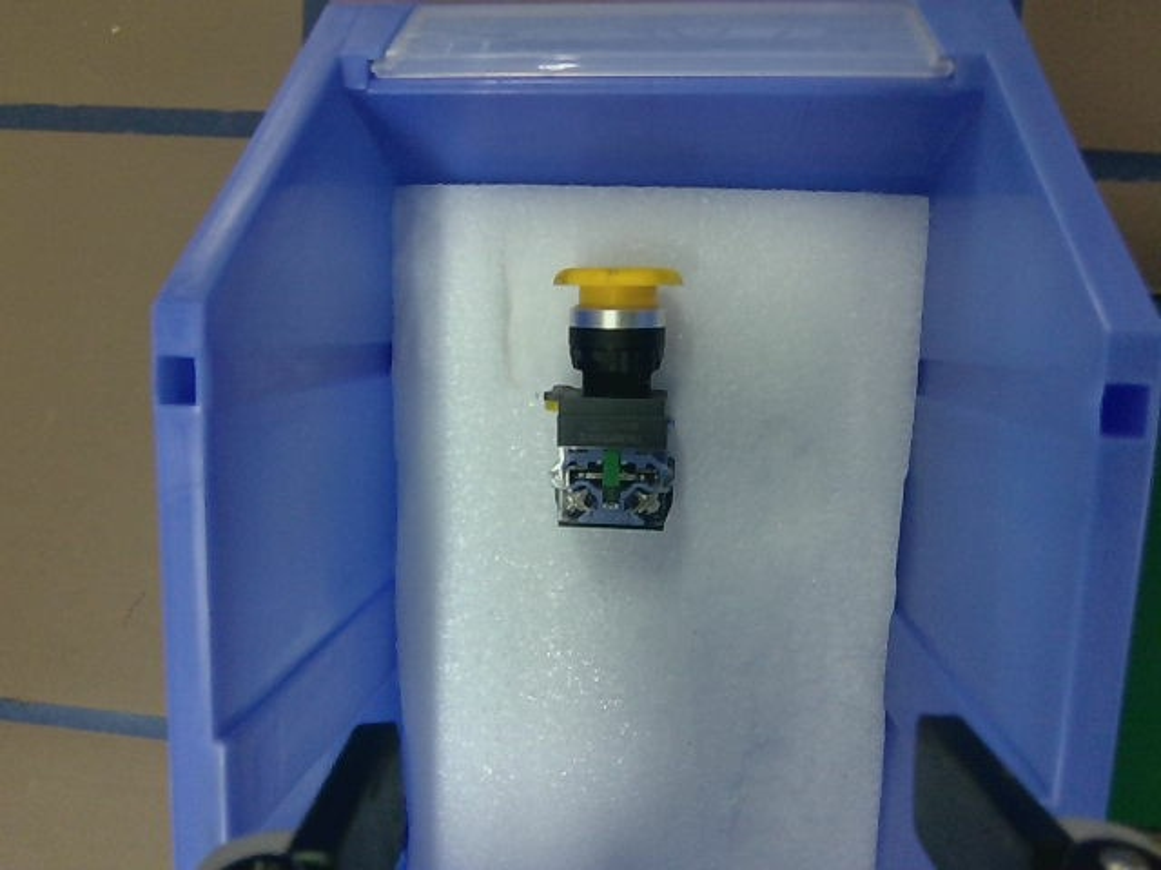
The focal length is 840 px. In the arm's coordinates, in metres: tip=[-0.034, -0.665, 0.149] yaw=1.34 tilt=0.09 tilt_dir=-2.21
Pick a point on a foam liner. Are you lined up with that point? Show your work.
Foam liner: at (630, 698)
Spot straight below the gripper: (655, 579)
Offset right in the image ≈ -0.009 m
Offset up in the image ≈ -0.041 m
Image right, in the arm's axes = (cos(yaw), sin(yaw)) = (cos(1.34), sin(1.34)) = (0.229, 0.973)
Image up, in the arm's axes = (-sin(yaw), cos(yaw)) = (-0.973, 0.229)
Move = offset right × image right + offset up × image up = -0.009 × (0.229, 0.973) + (-0.041) × (-0.973, 0.229) = (0.038, -0.018) m
New position = tip + move = (-0.034, -0.665) + (0.038, -0.018) = (0.004, -0.683) m
Distance to move = √(0.038² + (-0.018)²) = 0.042 m
Lined up (within 0.02 m)? 0.042 ≥ 0.02, so no
